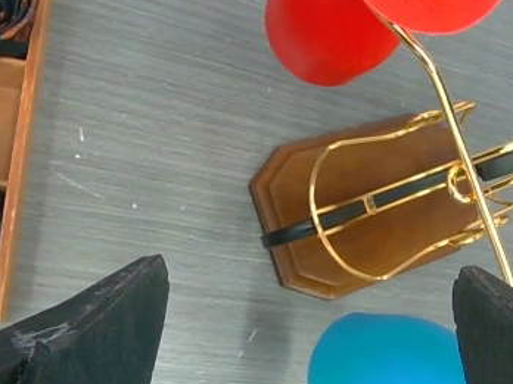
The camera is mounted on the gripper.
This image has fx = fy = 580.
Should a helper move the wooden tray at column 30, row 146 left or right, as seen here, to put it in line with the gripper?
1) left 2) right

2

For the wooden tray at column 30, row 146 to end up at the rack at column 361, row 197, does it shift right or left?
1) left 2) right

2

